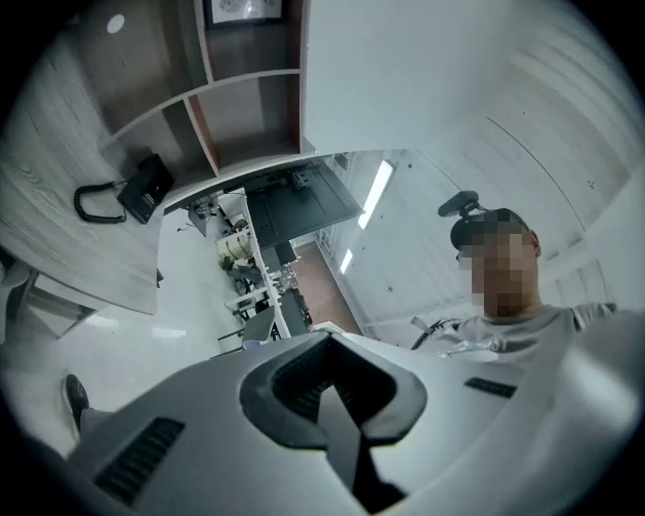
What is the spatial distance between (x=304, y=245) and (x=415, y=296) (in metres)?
3.798

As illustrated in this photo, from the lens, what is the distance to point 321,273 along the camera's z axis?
5083 mm

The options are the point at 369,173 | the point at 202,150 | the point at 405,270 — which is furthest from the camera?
the point at 405,270

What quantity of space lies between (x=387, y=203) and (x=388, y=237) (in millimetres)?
627

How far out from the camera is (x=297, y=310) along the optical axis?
2125mm

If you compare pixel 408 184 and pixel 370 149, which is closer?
pixel 370 149

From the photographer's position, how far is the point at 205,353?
1.219 meters

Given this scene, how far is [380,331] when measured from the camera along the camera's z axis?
4.192m

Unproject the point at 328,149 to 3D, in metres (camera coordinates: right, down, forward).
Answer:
(0.026, -0.490, 0.613)

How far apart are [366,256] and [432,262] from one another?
177.8 centimetres

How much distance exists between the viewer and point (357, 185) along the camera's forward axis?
2.703 metres

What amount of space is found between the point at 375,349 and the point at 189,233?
2550mm

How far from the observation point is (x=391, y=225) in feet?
8.121

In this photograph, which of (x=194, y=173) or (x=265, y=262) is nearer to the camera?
(x=194, y=173)

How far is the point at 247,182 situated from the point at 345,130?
778mm

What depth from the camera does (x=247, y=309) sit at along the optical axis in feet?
8.215

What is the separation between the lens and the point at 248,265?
2962 mm

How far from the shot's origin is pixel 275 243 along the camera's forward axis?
86.7cm

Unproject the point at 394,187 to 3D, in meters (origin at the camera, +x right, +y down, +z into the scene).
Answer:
(1.068, -1.062, 2.068)

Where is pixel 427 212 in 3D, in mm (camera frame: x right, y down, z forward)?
(1354, -589, 1735)

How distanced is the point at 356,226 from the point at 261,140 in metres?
3.079

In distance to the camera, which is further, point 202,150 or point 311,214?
point 311,214

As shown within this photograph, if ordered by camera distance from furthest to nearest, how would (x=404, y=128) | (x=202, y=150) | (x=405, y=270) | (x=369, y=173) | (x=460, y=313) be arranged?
(x=405, y=270) → (x=369, y=173) → (x=460, y=313) → (x=404, y=128) → (x=202, y=150)
